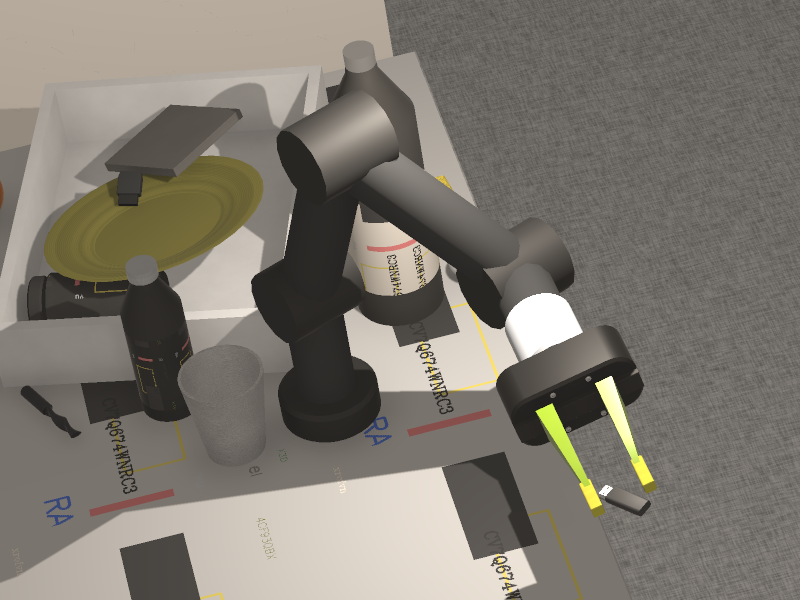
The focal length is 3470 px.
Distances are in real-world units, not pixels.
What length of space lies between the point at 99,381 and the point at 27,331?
0.303ft

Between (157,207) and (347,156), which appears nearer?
(347,156)

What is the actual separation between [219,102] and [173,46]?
394mm

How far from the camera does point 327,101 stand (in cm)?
370.7

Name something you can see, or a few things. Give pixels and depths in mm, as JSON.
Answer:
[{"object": "cup", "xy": [226, 402], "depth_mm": 3266}, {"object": "plug", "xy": [129, 187], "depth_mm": 3577}]

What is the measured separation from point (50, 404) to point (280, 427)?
0.236 metres

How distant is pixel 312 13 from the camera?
4.098 meters

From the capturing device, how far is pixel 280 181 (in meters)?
3.656

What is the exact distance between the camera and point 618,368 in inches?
118.88

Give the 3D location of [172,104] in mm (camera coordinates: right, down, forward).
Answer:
(-243, -209, 3713)

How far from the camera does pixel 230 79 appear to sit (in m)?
3.686

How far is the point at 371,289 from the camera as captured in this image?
343.8cm

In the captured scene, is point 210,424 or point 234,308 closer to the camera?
point 210,424

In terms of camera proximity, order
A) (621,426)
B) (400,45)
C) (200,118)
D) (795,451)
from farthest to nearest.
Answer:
1. (400,45)
2. (795,451)
3. (200,118)
4. (621,426)

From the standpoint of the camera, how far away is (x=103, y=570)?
10.668ft

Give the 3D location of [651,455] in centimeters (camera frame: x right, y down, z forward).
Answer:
(32.2, 19.9, 445.4)

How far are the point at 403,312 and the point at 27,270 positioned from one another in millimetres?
397

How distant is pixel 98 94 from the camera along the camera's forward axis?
3710mm
